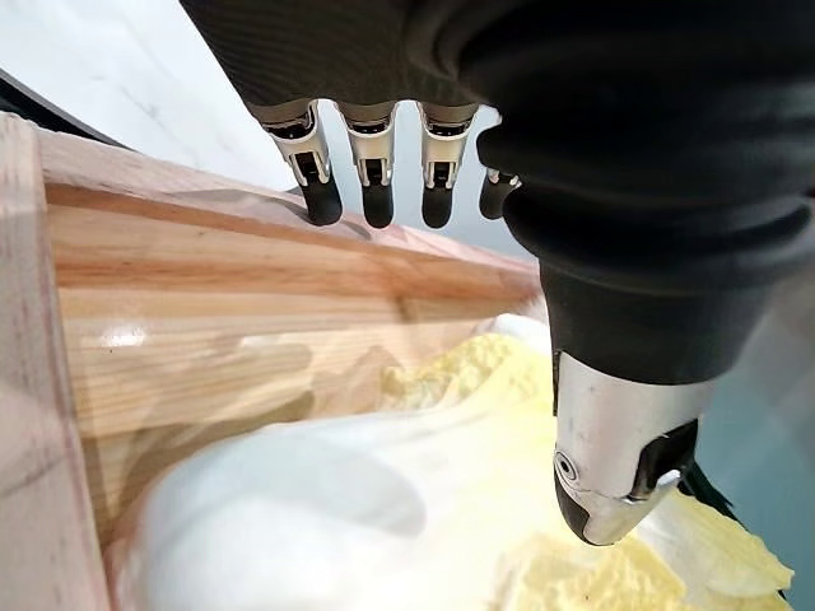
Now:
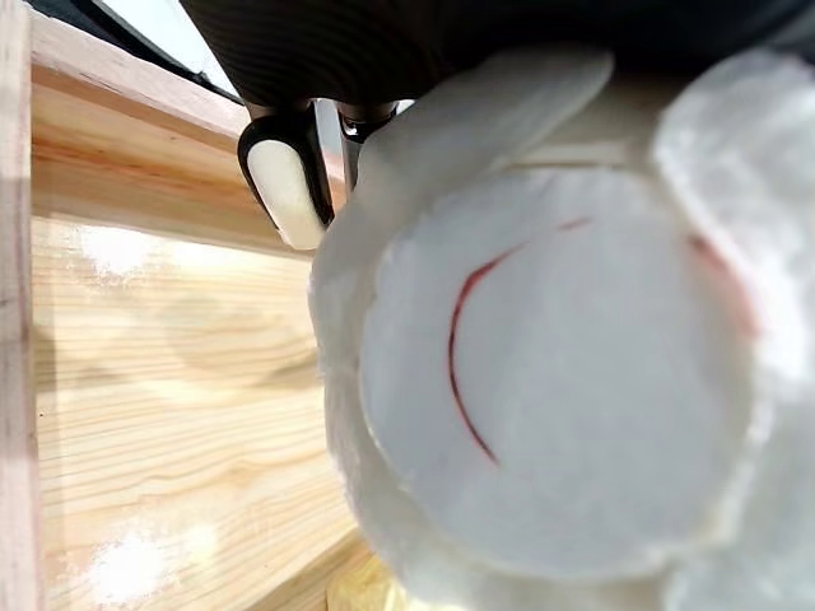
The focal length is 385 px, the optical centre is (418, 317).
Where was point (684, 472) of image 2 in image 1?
out of view
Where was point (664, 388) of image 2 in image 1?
out of view
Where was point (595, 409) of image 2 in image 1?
out of view
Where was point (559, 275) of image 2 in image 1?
out of view
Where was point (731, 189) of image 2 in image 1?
out of view
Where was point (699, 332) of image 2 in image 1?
out of view
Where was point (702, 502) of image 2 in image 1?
out of view
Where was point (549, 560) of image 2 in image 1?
out of view
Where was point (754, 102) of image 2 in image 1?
out of view
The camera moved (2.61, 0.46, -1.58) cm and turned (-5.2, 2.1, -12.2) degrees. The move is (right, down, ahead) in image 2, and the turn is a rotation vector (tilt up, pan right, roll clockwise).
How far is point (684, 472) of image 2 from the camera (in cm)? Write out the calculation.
Same point in image 1: out of view, so can't triangulate
Estimated depth ≈ 4.7 cm
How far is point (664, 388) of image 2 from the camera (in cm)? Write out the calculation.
Same point in image 1: out of view, so can't triangulate
Estimated depth ≈ 4.8 cm
